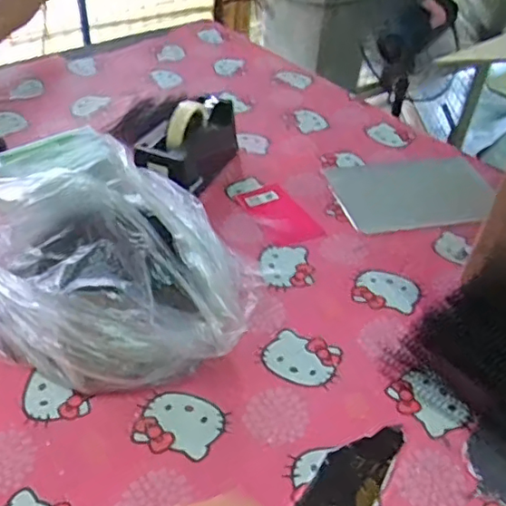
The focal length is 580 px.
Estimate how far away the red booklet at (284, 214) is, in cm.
84.4
